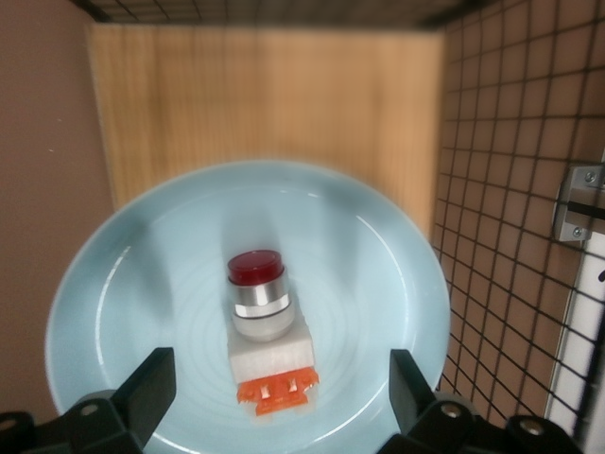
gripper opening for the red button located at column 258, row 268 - 2.4 cm
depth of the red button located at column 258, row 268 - 16.2 cm
